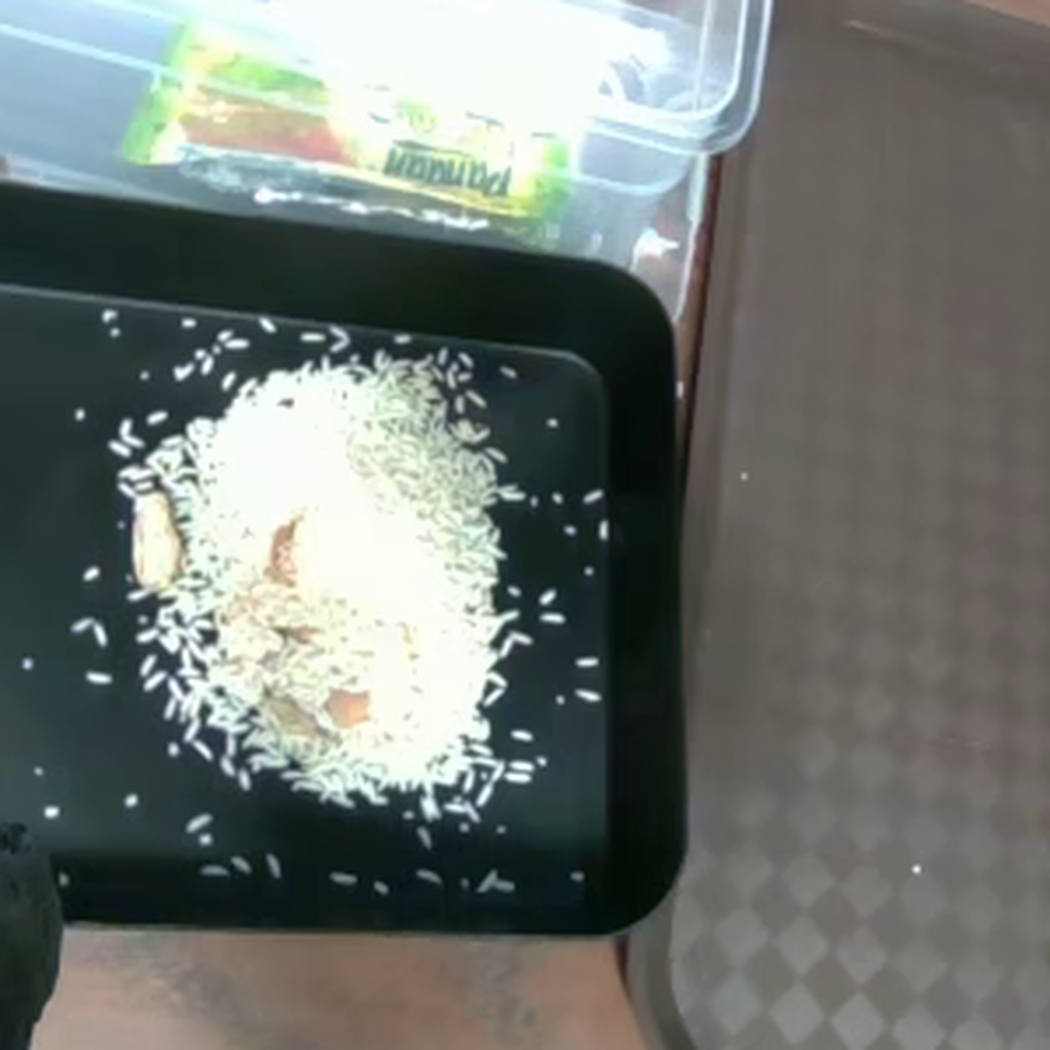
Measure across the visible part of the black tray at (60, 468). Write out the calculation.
Actual size ≈ 17.3 cm
Opposite edges: (51, 844), (67, 197)
Apparent size = √((67 - 51)² + (844 - 197)²) = 647 px
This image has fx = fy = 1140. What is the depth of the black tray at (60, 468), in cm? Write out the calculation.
Distance = focal length · actual size / apparent size = 1140 · 17.3 / 647 = 30.5 cm
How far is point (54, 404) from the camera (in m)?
0.325
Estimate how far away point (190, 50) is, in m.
0.286
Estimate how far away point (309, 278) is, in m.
0.339
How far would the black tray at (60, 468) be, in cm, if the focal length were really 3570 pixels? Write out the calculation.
Distance = focal length · actual size / apparent size = 3570 · 17.3 / 647 = 95.5 cm
